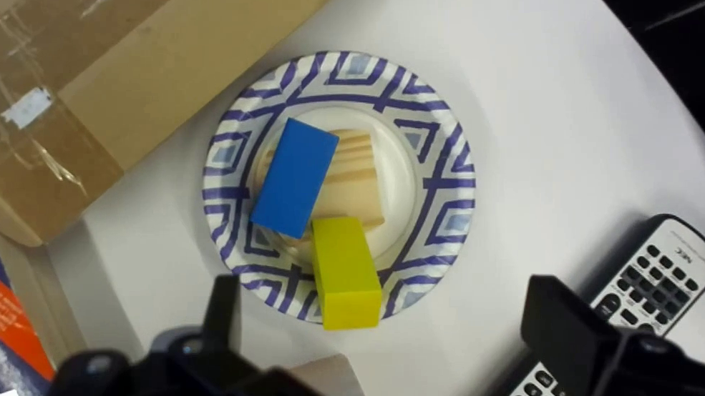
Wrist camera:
Shifting the yellow block seen at (347, 262) onto where the plain wooden block seen at (354, 182) is means going, along the camera's axes, 0.8 centimetres right, 4.5 centimetres up and 3.4 centimetres forward.
For the blue block seen at (295, 178) versus the yellow block seen at (347, 262) in the camera frame, the vertical direction is up.
